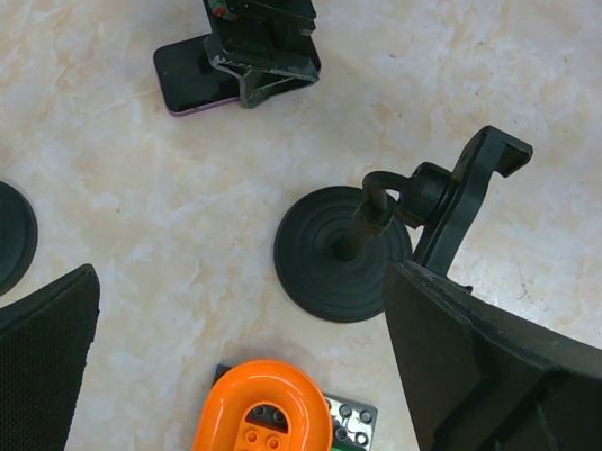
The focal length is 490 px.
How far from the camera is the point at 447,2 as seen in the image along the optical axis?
0.474 m

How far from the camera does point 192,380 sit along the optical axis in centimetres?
38.5

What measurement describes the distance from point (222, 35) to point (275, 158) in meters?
0.136

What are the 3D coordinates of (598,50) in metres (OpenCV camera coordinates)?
(0.270, -0.162, 0.470)

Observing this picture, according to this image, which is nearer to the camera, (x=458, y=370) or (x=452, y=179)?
(x=458, y=370)

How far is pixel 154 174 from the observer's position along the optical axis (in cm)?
42.0

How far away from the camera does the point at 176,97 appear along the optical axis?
1.405 feet

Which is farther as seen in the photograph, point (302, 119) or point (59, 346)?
point (302, 119)

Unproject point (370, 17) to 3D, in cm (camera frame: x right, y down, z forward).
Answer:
(6.5, -19.9, 46.6)

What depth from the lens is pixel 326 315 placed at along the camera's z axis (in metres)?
0.392

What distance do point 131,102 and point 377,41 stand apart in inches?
9.36

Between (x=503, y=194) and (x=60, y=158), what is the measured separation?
39.2 centimetres

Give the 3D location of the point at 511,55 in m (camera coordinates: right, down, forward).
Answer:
(0.192, -0.157, 0.465)

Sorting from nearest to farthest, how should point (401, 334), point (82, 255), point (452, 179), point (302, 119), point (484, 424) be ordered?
point (484, 424)
point (401, 334)
point (452, 179)
point (82, 255)
point (302, 119)

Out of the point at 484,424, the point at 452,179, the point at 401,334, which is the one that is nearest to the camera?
the point at 484,424

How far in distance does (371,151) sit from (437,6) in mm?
163

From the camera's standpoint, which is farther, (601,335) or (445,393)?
(601,335)

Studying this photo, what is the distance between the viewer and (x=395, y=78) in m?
0.453

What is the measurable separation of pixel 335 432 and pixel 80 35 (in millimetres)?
423

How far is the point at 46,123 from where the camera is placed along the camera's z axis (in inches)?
16.73

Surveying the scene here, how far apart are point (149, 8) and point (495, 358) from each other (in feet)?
1.548

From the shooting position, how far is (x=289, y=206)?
42.1 cm

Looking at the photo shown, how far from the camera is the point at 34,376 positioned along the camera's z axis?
95 mm
